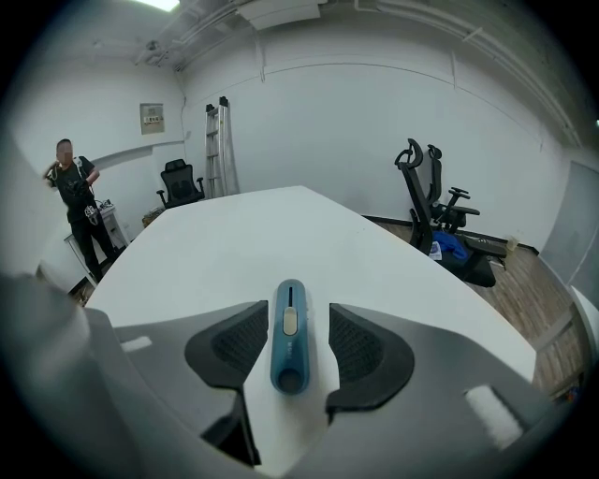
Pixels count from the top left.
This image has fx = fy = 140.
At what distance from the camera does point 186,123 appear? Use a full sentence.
In this image, the depth of point 186,123 is roughly 353.8 inches.

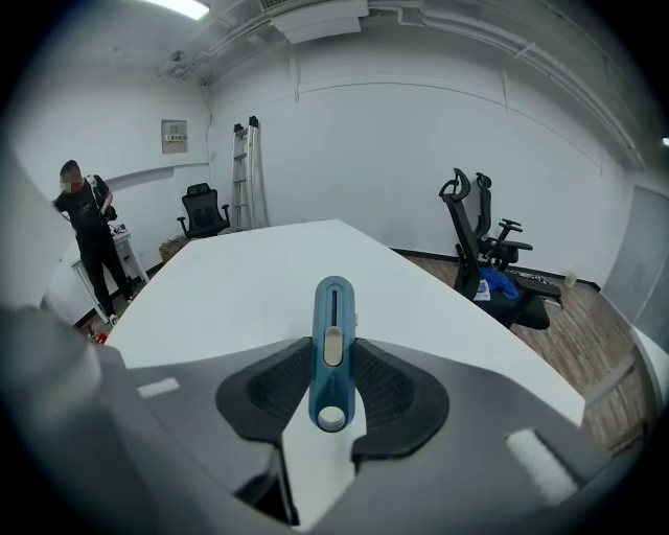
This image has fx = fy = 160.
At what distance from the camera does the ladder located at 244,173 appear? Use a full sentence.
In this image, the depth of the ladder located at 244,173 is roughly 381.1 inches.

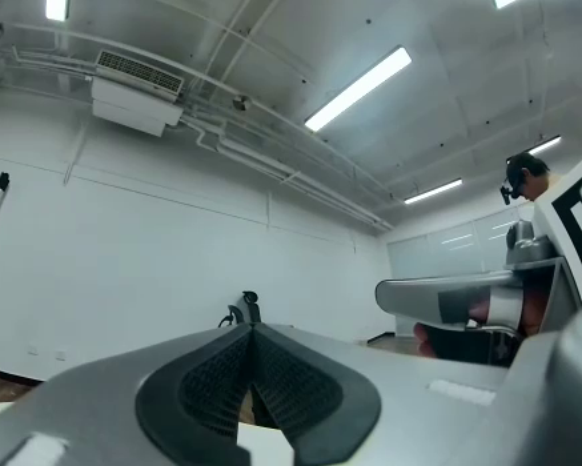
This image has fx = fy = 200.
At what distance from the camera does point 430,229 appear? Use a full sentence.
In this image, the depth of point 430,229 is roughly 772.8 inches.

